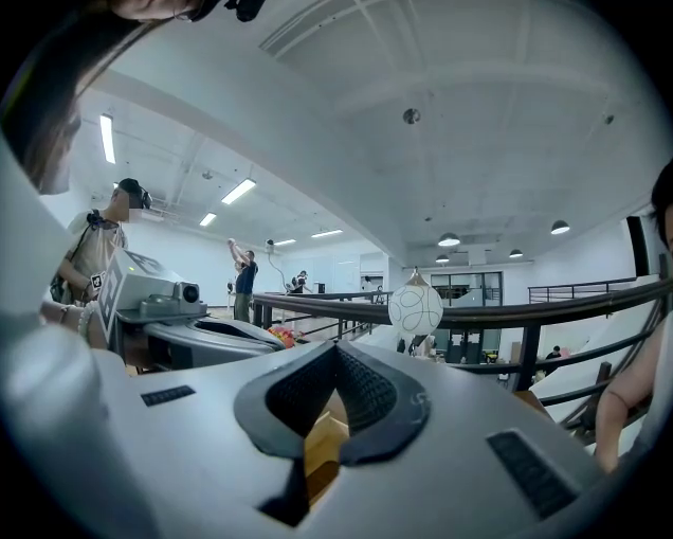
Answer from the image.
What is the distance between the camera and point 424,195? 3.06 m
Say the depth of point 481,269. 4.28 m
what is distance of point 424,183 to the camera 2.74 m
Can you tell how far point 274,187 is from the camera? 3.17 m
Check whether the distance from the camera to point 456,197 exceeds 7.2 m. no
